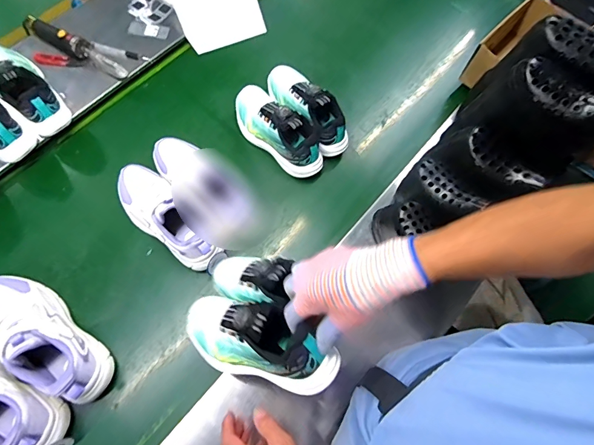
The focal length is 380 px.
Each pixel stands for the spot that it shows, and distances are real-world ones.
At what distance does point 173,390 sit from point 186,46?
72.8 cm

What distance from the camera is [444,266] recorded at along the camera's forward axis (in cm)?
37.0

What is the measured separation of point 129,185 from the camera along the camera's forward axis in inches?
26.39

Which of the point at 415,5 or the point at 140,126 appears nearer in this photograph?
the point at 140,126

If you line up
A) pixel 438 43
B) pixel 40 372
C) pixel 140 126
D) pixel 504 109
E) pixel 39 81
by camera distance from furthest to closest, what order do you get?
pixel 438 43
pixel 140 126
pixel 39 81
pixel 504 109
pixel 40 372

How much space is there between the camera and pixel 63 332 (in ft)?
1.79

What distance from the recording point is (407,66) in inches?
36.18

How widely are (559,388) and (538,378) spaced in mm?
22

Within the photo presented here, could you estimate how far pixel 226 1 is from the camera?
861 millimetres

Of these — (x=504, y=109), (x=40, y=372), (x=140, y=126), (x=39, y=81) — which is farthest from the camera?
(x=140, y=126)

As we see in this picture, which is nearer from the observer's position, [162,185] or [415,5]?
[162,185]

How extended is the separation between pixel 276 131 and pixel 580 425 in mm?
592

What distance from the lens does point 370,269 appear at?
39.7cm

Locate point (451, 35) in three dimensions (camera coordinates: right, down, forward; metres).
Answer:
(0.379, -0.463, 0.958)

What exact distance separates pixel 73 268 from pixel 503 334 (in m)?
0.67

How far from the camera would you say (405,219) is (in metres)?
0.58

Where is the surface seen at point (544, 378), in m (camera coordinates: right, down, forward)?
(0.172, 0.109, 0.275)

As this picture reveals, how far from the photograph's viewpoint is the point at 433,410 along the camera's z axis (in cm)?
33.8

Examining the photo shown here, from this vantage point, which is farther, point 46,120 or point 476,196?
point 46,120

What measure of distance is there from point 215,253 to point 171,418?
277 mm

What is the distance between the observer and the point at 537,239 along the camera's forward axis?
1.119ft

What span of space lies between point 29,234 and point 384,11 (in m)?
0.96

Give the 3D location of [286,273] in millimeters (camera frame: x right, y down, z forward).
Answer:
(-14, 65, 479)
